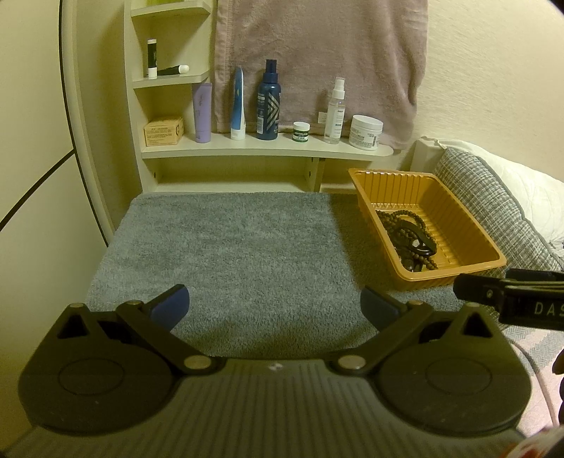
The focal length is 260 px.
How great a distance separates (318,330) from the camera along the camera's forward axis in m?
0.274

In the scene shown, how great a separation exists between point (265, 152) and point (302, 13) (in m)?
0.264

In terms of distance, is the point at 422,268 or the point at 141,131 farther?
the point at 141,131

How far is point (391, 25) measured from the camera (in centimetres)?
35.7

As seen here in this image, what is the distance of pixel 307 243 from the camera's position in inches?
15.19

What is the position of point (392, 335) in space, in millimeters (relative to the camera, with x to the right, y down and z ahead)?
(36, 34, 69)

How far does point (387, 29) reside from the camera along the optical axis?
35.9cm

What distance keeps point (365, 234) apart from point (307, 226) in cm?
9.7

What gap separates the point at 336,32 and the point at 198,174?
1.304ft

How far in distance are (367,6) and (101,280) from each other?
0.619 metres

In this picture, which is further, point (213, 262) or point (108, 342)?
point (213, 262)

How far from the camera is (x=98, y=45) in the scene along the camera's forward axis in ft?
1.080

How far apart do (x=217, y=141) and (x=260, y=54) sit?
176 mm

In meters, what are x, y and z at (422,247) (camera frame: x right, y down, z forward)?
(0.216, 0.034, 0.344)

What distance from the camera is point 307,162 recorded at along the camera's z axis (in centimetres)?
53.3

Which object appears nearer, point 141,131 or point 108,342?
point 108,342

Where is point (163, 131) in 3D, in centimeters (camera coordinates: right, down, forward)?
(-19.4, -15.8, 40.7)

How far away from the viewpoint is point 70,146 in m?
0.382

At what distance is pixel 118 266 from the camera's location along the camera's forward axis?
31.7 centimetres

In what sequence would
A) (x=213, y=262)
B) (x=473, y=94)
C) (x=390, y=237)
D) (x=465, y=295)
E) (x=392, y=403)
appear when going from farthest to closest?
(x=473, y=94) > (x=390, y=237) > (x=213, y=262) > (x=465, y=295) > (x=392, y=403)

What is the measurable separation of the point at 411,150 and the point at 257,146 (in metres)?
0.402

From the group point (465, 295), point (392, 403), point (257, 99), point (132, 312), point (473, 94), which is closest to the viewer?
point (392, 403)

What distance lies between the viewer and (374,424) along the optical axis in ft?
0.122
